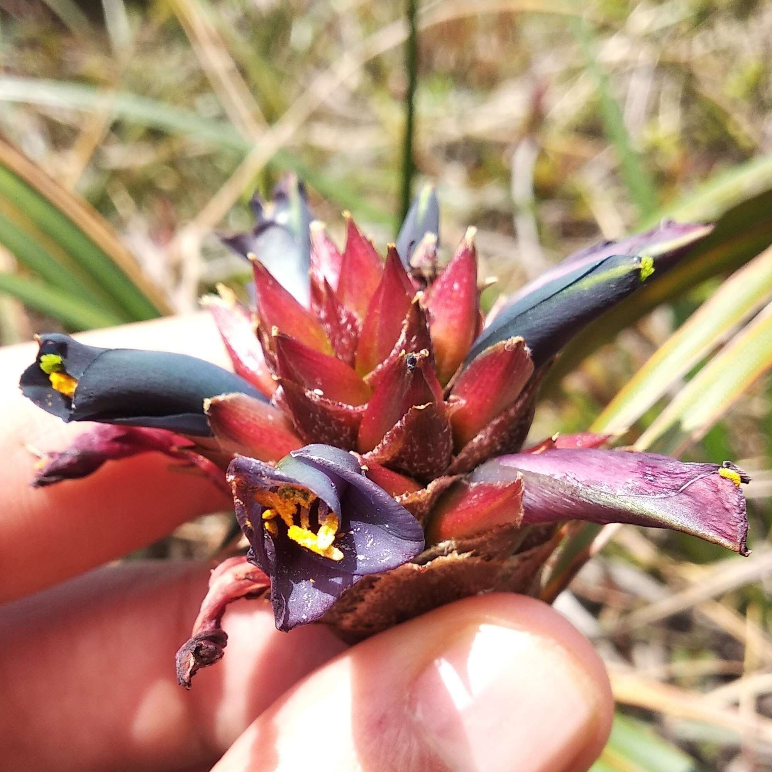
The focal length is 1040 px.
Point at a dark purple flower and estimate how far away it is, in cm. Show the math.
Pixel: (627, 490)
Edges: (474, 471), (743, 506)
Apparent span = sqrt((743 - 474)^2 + (506 - 471)^2) = 271 px
Real span: about 2.6 cm
Depth = focal length * real span / apparent span = 1040 * 2.6 / 271 = 10.0 cm
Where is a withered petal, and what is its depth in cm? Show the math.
Pixel: (105, 450)
Edges: (34, 473), (186, 437)
Apparent span = sqrt((186 - 34)^2 + (473 - 437)^2) = 156 px
Real span: about 1.8 cm
Depth = focal length * real span / apparent span = 1040 * 1.8 / 156 = 12.0 cm
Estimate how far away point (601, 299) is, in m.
0.107
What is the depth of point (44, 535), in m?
0.152
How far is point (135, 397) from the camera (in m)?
0.108
